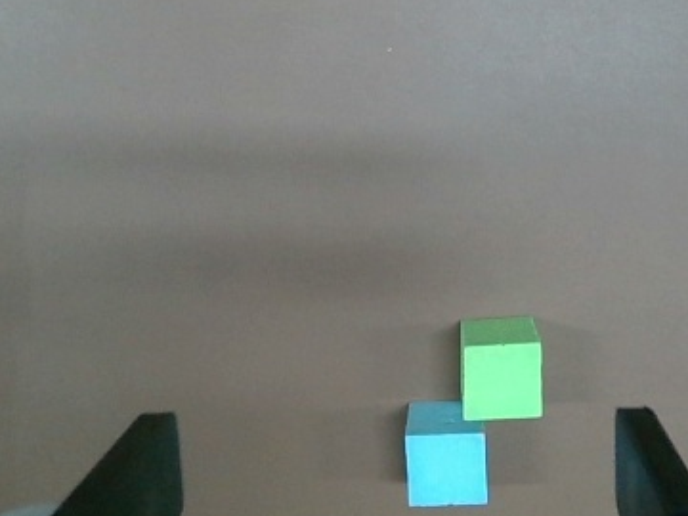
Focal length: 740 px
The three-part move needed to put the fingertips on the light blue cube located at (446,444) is 1 inch right, 8 inches down and 15 inches forward.
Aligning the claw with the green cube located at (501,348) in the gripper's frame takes 2 inches right and 5 inches down.
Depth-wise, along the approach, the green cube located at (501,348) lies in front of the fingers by 15 inches.
